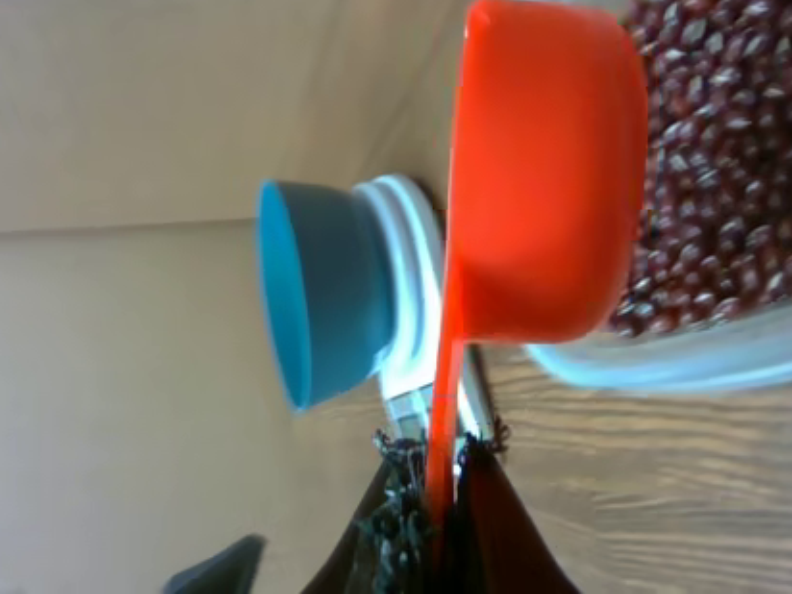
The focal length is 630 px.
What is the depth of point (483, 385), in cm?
39.6
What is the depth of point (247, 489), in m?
1.110
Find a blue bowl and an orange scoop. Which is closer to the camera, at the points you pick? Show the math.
Blue bowl: pixel (323, 277), depth: about 37.8 cm
Orange scoop: pixel (550, 97), depth: about 9.3 cm
Compare the depths: 9.3 < 37.8
Answer: orange scoop
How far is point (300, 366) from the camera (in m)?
0.489
